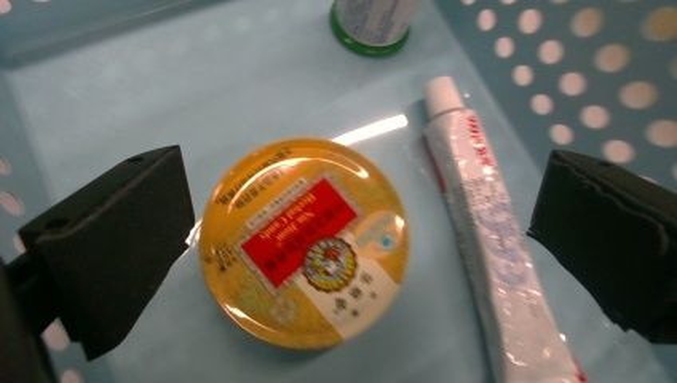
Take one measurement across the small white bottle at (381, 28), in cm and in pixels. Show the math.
True size: about 3.4 cm
Opposite edges: (332, 28), (409, 28)
Apparent size = 409 - 332 = 77 px
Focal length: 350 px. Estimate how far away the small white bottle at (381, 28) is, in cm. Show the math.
Distance = focal length * true size / apparent size = 350 * 3.4 / 77 = 15.5 cm
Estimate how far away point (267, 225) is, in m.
0.11
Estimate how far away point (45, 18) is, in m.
0.14
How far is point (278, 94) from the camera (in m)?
0.15
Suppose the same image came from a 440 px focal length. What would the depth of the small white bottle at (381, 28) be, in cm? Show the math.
Distance = focal length * true size / apparent size = 440 * 3.4 / 77 = 19.4 cm
